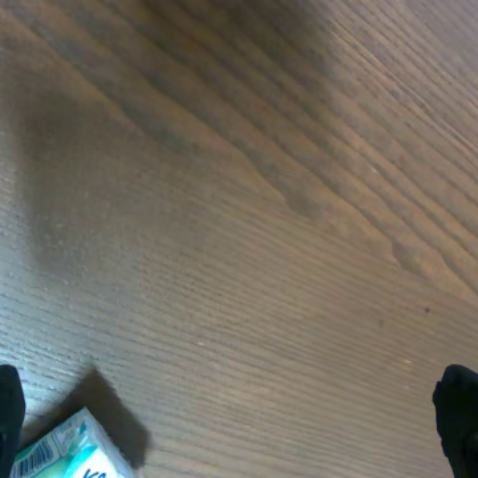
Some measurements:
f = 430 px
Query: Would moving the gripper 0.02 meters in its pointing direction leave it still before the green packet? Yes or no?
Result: yes
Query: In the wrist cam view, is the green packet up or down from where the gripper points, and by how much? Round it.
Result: 0.08 meters down.
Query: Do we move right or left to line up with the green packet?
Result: The answer is left.
